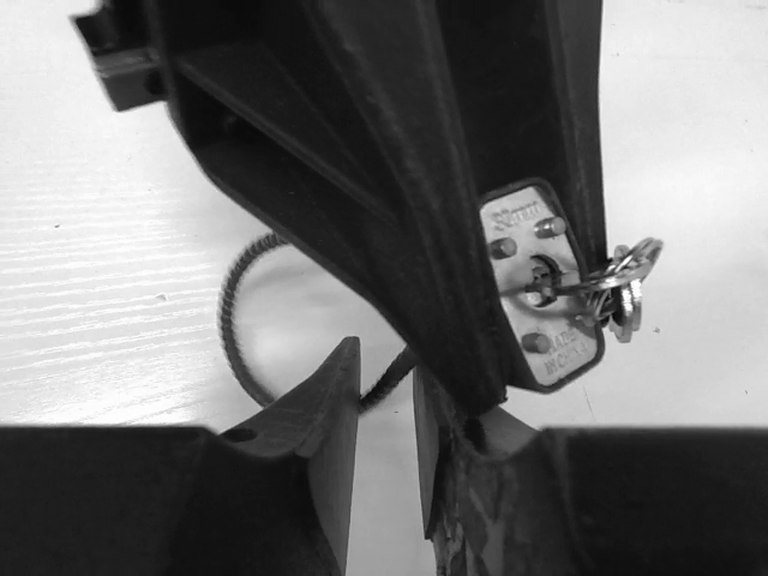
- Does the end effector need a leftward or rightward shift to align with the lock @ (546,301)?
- Right.
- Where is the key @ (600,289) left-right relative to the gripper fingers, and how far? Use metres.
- Right by 0.034 m.
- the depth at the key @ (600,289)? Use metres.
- ~0.072 m.
